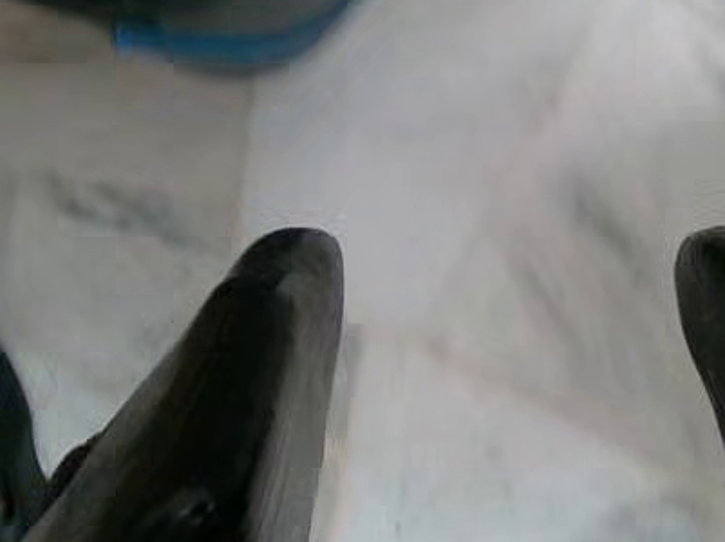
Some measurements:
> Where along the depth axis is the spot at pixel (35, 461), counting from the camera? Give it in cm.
I'd say 66.2 cm.
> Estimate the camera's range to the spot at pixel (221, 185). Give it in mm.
Somewhere near 645 mm.
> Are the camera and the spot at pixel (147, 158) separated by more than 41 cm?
yes
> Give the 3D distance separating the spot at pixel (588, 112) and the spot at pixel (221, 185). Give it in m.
Around 0.333 m, point to point.
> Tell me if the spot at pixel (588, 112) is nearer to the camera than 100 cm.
yes
